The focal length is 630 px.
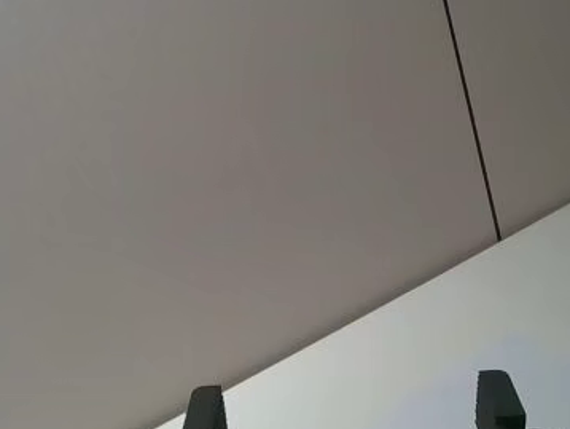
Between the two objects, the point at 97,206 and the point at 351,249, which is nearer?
the point at 97,206

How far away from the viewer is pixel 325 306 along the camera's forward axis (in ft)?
1.886

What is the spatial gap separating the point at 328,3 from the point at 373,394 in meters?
0.318

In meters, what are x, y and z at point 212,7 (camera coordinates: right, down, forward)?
(-0.056, -0.161, 0.485)

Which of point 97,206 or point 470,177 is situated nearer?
point 97,206

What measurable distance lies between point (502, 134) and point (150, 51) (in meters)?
0.361

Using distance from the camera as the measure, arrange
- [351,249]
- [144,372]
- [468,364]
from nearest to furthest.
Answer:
[468,364] < [144,372] < [351,249]

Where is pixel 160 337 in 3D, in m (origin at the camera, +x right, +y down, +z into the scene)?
(-0.101, 0.099, 0.515)

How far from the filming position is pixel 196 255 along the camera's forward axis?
0.516 m

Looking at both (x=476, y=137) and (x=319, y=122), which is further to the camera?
(x=476, y=137)

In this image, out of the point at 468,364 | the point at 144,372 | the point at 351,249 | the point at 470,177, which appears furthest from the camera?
the point at 470,177

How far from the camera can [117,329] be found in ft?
1.637

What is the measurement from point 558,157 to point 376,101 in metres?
0.242

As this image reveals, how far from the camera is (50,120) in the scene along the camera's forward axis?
45.3 cm

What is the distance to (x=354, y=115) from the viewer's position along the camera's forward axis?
1.813 ft

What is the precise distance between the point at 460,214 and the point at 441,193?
0.034 metres

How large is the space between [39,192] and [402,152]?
1.031ft

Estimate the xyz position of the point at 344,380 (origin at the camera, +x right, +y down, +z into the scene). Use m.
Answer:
(0.047, 0.130, 0.495)

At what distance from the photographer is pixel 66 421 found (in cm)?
49.5

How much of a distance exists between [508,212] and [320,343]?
0.816 ft

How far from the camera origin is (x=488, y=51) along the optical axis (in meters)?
0.603

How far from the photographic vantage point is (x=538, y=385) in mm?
421

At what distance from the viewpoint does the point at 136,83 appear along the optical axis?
18.60 inches
